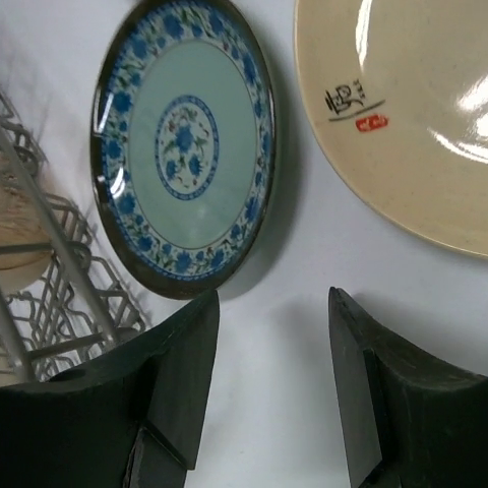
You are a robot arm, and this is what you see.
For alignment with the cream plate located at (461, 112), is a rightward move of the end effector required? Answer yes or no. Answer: yes
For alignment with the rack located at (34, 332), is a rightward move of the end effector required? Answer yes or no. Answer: no
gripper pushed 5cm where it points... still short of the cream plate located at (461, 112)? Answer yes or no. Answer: no
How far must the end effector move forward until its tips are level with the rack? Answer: 9.4cm
